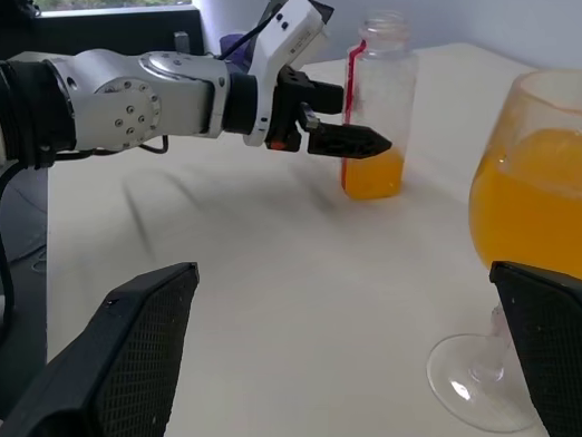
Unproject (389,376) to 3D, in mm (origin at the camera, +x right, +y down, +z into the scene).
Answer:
(60, 95, 260)

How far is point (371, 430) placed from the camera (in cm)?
23.2

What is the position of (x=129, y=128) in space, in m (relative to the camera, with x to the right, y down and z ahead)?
(-0.115, -0.064, 0.322)

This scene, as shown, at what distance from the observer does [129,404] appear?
0.066 m

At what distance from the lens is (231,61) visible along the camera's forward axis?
0.382m

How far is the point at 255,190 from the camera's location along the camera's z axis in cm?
43.5

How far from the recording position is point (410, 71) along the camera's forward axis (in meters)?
0.362

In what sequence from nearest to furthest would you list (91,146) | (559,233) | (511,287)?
(511,287), (559,233), (91,146)

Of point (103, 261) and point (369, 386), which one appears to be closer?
point (369, 386)

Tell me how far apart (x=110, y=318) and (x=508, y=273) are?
81 millimetres

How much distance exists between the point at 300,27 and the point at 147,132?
134 millimetres

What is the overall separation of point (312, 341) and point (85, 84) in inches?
8.83

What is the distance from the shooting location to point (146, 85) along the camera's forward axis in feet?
1.016

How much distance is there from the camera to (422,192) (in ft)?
1.407

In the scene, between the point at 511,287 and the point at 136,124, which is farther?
the point at 136,124

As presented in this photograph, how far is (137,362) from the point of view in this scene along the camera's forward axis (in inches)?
2.71

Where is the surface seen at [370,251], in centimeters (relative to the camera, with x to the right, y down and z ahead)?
(6.5, 2.7, 35.7)

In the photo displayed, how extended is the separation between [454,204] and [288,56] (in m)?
0.204

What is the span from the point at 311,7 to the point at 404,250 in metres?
0.198

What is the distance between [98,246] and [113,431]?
336 millimetres

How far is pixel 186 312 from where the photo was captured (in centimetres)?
9.7

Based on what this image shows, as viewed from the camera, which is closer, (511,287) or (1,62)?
(511,287)

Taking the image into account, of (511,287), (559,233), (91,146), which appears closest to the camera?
(511,287)
